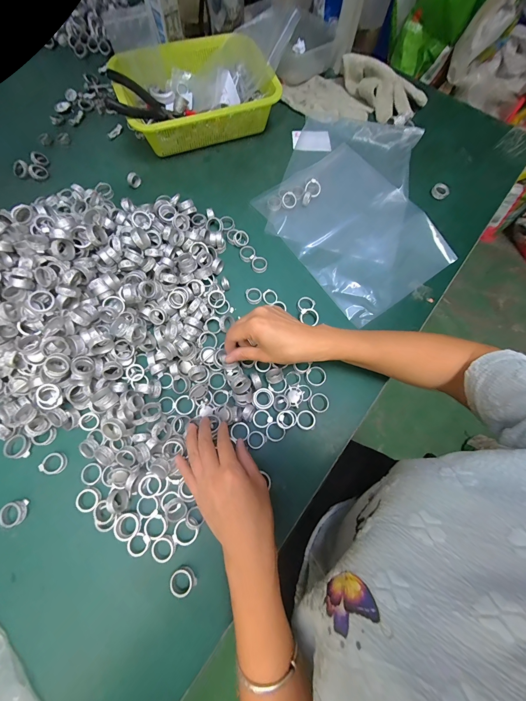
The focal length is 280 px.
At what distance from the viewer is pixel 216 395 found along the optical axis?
14.95 inches

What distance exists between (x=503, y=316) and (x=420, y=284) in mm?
1175

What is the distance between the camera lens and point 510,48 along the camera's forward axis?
45.01 inches

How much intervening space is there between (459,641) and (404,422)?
3.410 feet

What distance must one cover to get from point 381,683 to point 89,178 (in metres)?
0.710

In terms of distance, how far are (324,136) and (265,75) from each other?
14.4 cm

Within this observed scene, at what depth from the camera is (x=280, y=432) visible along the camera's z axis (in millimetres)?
372

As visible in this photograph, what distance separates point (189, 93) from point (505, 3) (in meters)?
1.425

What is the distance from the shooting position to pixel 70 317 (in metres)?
0.331

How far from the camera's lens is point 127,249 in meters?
0.372

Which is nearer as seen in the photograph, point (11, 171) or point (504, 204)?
point (11, 171)

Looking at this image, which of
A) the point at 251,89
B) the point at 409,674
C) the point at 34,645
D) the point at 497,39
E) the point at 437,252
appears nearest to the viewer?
the point at 409,674

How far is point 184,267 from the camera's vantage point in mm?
411

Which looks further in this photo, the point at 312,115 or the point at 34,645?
the point at 312,115

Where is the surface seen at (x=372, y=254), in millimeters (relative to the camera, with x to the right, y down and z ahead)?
(182, -160, 463)

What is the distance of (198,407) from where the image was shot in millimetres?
370

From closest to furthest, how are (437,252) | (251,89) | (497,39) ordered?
(437,252), (251,89), (497,39)

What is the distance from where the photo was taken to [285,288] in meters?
0.440

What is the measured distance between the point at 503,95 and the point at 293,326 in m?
1.491

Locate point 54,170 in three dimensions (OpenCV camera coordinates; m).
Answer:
(-0.369, -0.320, 0.495)

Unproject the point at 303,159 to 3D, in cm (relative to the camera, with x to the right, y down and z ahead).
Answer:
(7.7, -36.5, 53.2)

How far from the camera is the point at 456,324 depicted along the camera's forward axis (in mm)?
1197

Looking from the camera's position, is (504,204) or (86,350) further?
(504,204)
